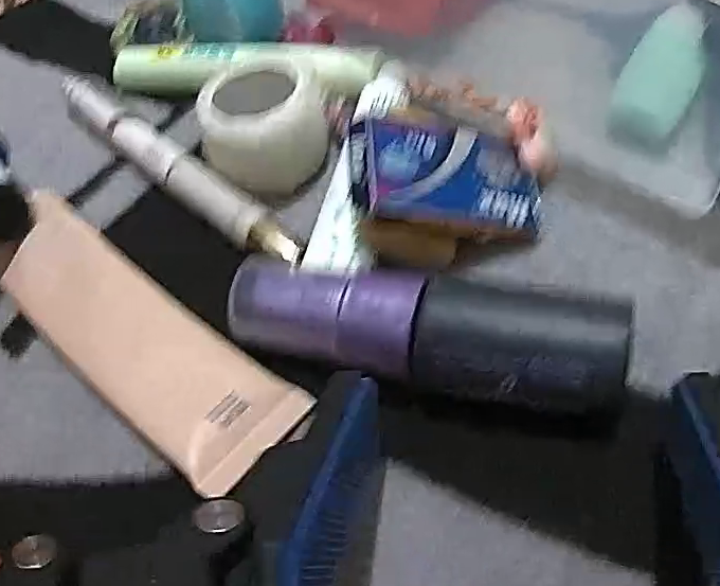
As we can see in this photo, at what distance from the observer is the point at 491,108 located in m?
0.179

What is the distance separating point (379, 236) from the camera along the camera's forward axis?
15.9 centimetres

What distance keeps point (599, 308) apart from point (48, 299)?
143mm

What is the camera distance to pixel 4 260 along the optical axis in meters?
0.179

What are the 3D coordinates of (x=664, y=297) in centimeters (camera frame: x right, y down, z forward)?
(7.6, 0.2, 15.3)

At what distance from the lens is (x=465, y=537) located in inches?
5.01

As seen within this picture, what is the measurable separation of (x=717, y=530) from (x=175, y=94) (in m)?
0.221

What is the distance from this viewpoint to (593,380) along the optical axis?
0.123 m

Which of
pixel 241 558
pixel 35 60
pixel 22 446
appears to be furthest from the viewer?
pixel 35 60

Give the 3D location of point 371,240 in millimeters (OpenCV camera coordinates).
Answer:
(3, -13, 160)

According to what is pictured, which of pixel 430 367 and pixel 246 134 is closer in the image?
pixel 430 367

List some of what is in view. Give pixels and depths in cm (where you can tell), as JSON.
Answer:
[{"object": "clear plastic bin", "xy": [582, 46]}, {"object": "mint bottle", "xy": [659, 76], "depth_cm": 14.2}, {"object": "purple bottle", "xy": [426, 336], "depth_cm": 13.2}]

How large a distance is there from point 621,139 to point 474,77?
0.156ft

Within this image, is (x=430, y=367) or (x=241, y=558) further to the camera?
(x=430, y=367)

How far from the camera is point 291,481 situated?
0.092 metres

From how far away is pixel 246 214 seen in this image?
0.571ft

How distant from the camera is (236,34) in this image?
218 millimetres

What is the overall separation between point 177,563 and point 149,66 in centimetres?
19.6
